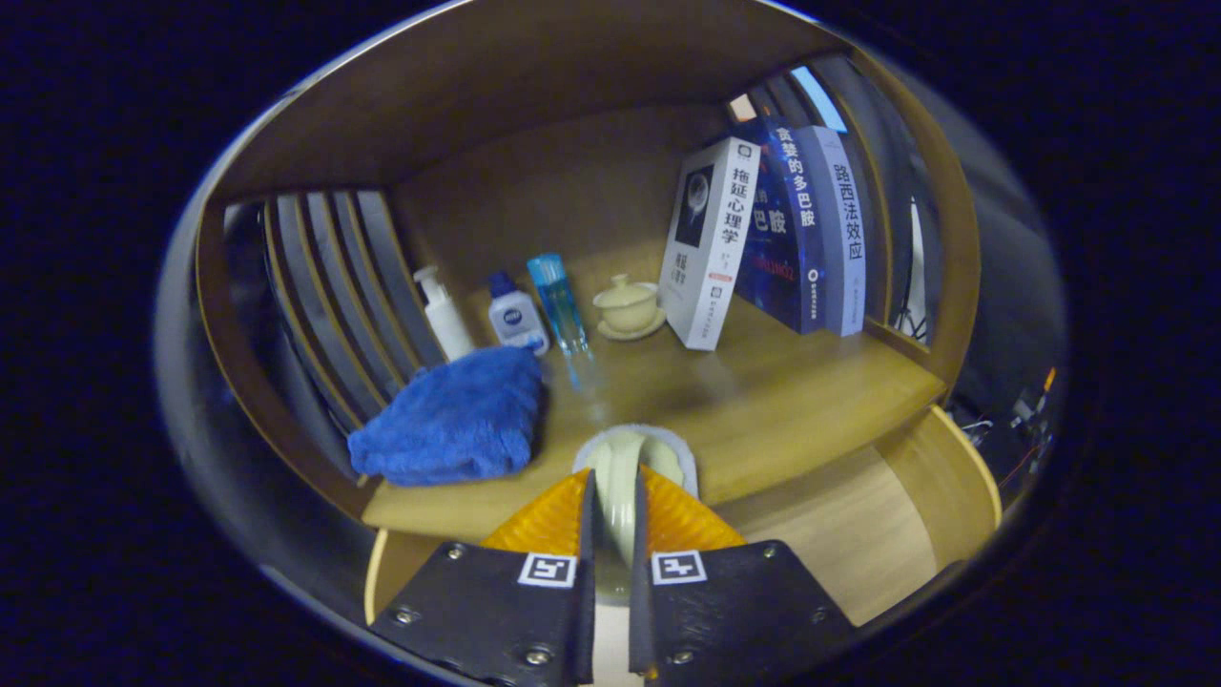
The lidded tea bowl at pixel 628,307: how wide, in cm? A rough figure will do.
That'd be about 7 cm.
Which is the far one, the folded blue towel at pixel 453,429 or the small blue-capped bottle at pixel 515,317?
My answer is the small blue-capped bottle.
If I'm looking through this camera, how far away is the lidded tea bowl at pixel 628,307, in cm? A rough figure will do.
About 35 cm from the camera.
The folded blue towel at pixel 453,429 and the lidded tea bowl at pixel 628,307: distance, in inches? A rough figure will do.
About 9 in, straight-line.
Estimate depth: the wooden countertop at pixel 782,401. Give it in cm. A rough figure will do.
It's about 22 cm away.
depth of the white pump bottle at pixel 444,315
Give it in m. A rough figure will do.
The depth is 0.36 m.
